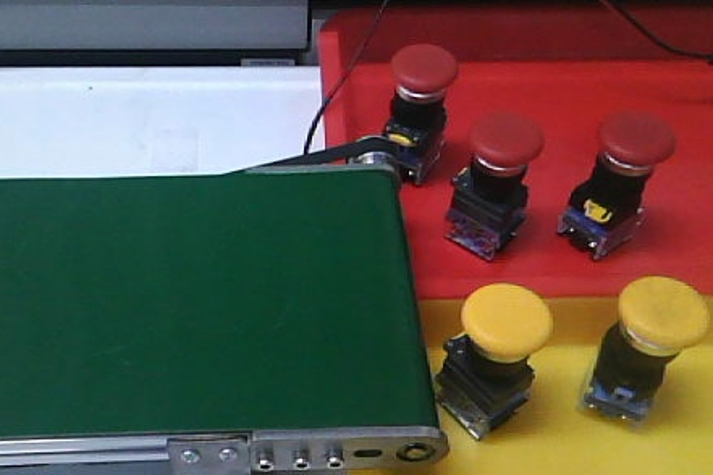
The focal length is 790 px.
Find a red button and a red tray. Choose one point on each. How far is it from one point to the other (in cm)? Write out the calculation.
Red button: pixel (637, 139), depth ~ 40.4 cm
Red tray: pixel (561, 63), depth ~ 56.5 cm
Offset in the image plane ~ 9.4 cm
Depth offset = 56.5 - 40.4 = 16.1 cm
Straight-line distance = sqrt(offset in the image plane**2 + depth offset**2) = sqrt(9.4**2 + 16.1**2) = 18.6 cm
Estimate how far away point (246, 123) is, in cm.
54.0
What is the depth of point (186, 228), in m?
0.384
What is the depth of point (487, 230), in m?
0.442
